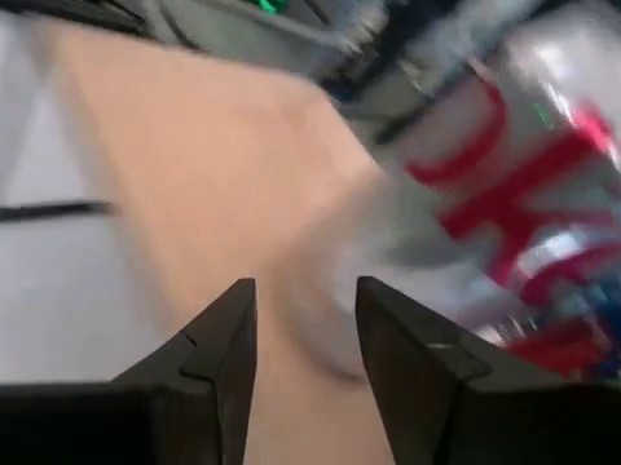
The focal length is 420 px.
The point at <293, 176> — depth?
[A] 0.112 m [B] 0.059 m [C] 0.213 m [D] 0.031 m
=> C
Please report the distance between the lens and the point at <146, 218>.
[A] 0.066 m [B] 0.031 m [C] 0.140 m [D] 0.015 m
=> C
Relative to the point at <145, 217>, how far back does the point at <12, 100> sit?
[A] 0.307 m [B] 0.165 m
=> B
